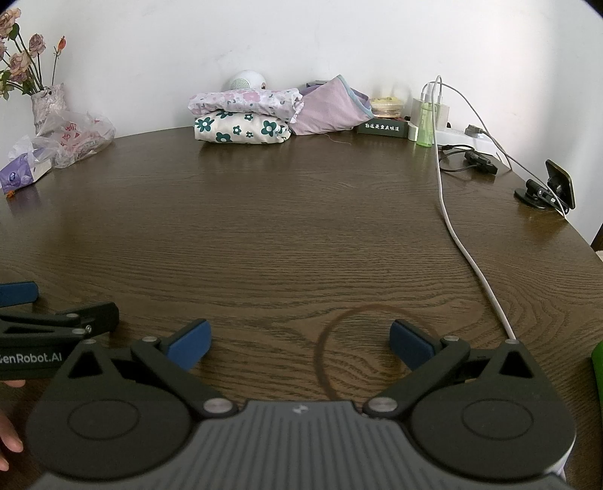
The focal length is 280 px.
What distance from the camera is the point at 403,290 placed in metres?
0.192

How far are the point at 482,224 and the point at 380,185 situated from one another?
0.132 m

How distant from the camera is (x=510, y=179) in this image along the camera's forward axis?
404 millimetres

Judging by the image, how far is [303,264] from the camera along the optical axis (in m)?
0.214

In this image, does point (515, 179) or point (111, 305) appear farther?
point (515, 179)

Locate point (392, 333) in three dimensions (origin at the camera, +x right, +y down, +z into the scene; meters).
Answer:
(0.051, 0.042, 0.149)

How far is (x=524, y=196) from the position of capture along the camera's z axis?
33.2 cm

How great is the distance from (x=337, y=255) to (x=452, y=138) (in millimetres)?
471

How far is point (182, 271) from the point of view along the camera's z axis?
0.674 ft

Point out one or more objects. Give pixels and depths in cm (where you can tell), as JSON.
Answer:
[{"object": "pink garment", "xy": [328, 109], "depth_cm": 48.5}, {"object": "cable", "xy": [462, 248]}]

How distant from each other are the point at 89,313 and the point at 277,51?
0.648m

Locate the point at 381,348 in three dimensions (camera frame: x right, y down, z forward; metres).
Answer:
(0.046, 0.053, 0.156)

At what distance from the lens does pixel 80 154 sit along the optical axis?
506 millimetres

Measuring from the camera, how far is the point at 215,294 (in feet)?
0.614

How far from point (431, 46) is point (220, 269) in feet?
2.201

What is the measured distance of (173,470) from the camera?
0.111ft

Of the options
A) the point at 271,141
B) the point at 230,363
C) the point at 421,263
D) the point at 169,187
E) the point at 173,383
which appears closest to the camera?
the point at 173,383

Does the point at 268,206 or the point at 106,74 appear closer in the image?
the point at 268,206
